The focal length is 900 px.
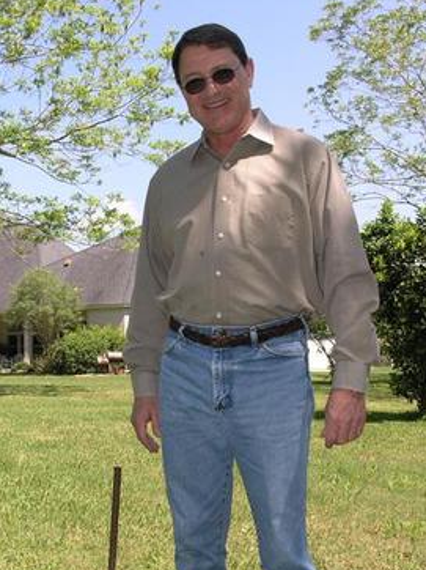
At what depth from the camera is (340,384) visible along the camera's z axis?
3.33 m

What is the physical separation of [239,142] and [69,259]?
4832cm

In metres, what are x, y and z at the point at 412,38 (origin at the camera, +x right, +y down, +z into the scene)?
(6.31, -7.79, 29.63)

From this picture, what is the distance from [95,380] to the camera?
3288cm

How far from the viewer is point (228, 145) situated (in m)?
3.55

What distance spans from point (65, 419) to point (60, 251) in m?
37.7

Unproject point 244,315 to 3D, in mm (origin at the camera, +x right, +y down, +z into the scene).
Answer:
(116, 115, 3355)

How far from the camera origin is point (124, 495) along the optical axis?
8.25 m

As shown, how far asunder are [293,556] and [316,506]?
497 cm

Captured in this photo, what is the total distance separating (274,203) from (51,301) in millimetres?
39976

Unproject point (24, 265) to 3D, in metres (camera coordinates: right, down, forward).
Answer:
(-10.67, -1.12, 50.43)

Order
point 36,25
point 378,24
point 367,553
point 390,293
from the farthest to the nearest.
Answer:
point 378,24 → point 36,25 → point 390,293 → point 367,553

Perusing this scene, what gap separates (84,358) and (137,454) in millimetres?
28410

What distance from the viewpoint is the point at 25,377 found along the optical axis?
3753cm

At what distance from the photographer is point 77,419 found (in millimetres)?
15912

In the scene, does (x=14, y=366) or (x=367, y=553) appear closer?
(x=367, y=553)

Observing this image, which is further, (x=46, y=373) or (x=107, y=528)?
(x=46, y=373)

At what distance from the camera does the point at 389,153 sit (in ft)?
100

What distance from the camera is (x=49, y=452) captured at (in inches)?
438

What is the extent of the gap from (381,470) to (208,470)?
287 inches

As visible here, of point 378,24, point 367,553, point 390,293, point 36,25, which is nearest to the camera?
point 367,553

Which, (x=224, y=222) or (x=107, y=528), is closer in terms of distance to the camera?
(x=224, y=222)

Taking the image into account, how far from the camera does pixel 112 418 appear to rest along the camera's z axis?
53.9ft
